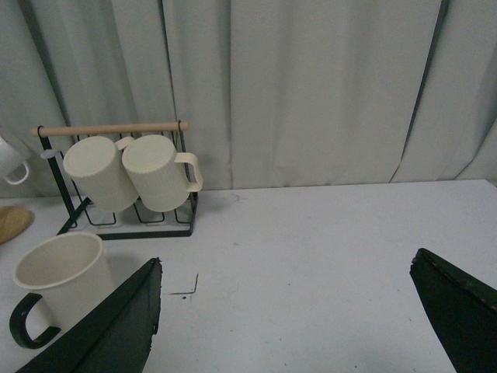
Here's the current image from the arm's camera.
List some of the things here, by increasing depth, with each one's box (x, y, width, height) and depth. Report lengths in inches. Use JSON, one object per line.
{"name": "white cup", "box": [10, 232, 106, 116], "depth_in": 15.7}
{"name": "white cup", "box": [63, 136, 75, 76], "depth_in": 16.4}
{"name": "white cup", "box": [122, 134, 81, 78], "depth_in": 16.4}
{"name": "black metal mug rack", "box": [32, 121, 167, 119], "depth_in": 18.6}
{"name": "white cup", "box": [0, 136, 30, 49], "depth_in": 18.8}
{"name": "grey curtain", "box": [0, 0, 497, 197], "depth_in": 20.3}
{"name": "round wooden board", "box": [0, 206, 32, 38], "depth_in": 21.4}

